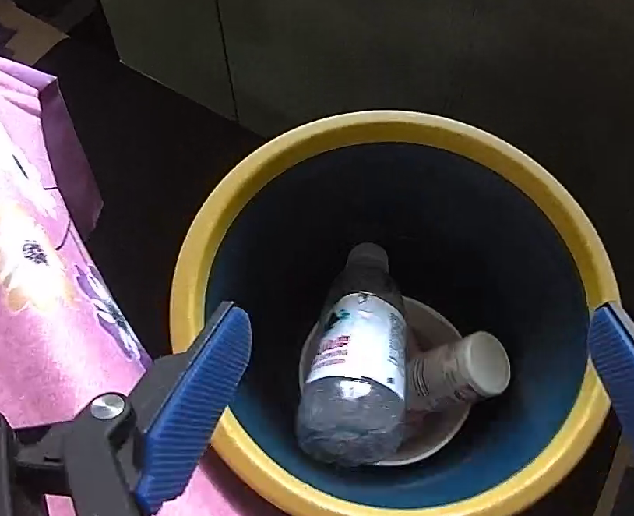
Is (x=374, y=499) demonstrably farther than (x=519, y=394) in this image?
No

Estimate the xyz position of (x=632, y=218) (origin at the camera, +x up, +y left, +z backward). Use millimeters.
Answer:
(45, -449, -580)

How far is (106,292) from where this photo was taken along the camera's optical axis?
265 mm

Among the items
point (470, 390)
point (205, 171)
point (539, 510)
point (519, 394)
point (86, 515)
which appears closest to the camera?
point (86, 515)

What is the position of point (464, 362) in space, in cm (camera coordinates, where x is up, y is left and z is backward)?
(-6.1, -8.1, -25.9)

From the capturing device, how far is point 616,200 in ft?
1.869

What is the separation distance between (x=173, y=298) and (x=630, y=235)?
664 millimetres

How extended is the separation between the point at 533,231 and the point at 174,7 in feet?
2.531

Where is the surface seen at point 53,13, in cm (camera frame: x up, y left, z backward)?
(64.0, 80.2, -110.2)

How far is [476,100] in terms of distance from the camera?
22.49 inches

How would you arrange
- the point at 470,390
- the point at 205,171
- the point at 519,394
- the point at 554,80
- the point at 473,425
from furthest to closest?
the point at 205,171 > the point at 554,80 > the point at 473,425 > the point at 519,394 > the point at 470,390

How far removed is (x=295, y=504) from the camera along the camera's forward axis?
191mm

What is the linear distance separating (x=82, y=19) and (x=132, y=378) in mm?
1168

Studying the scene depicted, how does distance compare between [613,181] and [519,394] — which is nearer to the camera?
[519,394]

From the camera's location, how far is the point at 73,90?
111.2cm

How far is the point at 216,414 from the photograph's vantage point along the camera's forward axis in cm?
10.3

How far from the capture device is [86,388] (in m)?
0.170

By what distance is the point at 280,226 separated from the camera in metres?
0.293

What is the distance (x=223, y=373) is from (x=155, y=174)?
97.3 cm

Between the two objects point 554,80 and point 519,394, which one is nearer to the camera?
point 519,394

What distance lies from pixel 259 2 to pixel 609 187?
573 millimetres

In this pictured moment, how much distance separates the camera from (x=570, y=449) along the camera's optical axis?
7.68 inches

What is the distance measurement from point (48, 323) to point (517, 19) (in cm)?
49.9
